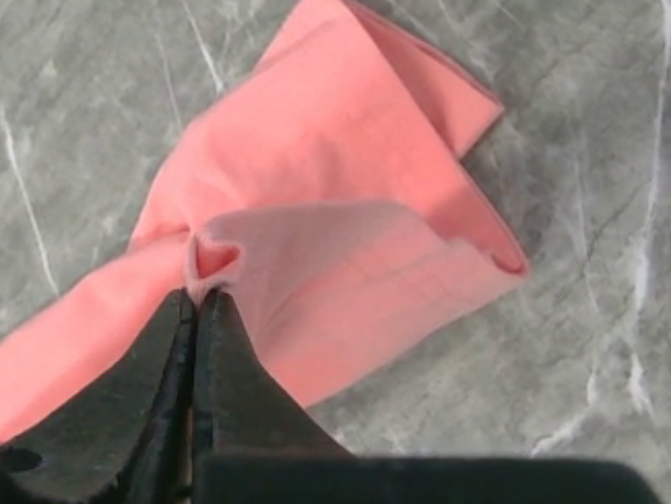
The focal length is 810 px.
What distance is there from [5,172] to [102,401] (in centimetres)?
33.2

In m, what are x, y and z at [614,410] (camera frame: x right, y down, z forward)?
(0.103, 0.059, 0.323)

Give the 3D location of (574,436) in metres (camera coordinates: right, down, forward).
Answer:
(0.090, 0.070, 0.328)

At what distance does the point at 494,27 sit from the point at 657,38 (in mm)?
56

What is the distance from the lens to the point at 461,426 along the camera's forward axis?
1.117ft

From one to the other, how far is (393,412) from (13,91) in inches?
9.18

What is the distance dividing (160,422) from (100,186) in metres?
0.304

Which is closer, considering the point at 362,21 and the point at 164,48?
the point at 362,21

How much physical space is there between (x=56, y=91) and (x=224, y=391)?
0.315 meters

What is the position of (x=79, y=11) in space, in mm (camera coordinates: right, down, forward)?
(-119, -112, 362)

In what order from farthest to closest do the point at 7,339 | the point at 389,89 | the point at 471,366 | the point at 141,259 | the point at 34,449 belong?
the point at 7,339
the point at 141,259
the point at 471,366
the point at 389,89
the point at 34,449

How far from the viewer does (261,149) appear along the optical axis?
31.3 cm

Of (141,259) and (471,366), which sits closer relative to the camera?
(471,366)

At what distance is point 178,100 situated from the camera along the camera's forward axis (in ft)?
1.163

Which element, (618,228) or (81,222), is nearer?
(618,228)

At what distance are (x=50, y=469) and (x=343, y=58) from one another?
254 millimetres

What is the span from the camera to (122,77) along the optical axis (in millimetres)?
361

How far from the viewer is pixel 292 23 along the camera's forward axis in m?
0.323

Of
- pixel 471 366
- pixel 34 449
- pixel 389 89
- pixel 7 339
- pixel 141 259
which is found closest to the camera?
pixel 34 449

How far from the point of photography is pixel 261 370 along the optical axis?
10.3cm

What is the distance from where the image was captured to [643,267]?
1.026ft

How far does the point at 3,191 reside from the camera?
389 mm

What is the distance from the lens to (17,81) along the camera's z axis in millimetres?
377
